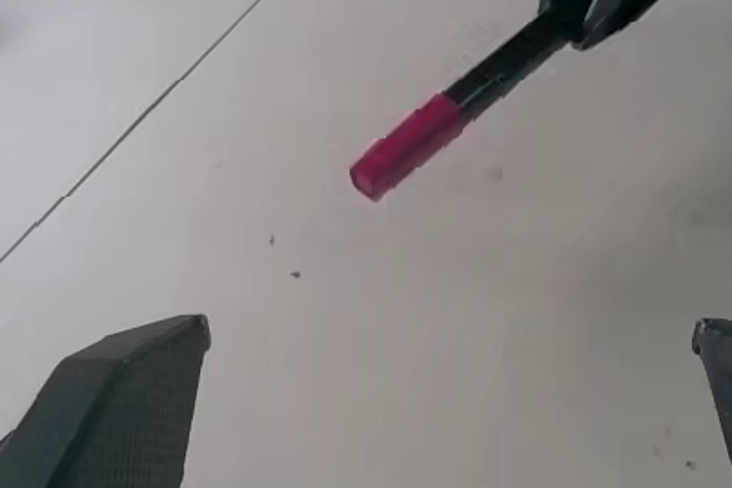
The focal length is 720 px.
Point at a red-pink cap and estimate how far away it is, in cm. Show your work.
Pixel: (436, 124)
Endpoints: (356, 188), (457, 107)
Apparent size = √((457 - 356)² + (188 - 107)²) = 129 px
Real size ≈ 3.3 cm
Depth = focal length · real size / apparent size = 720 · 3.3 / 129 = 18.4 cm
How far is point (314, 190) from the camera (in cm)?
24.9
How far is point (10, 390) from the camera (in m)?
0.210
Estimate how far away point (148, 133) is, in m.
0.293
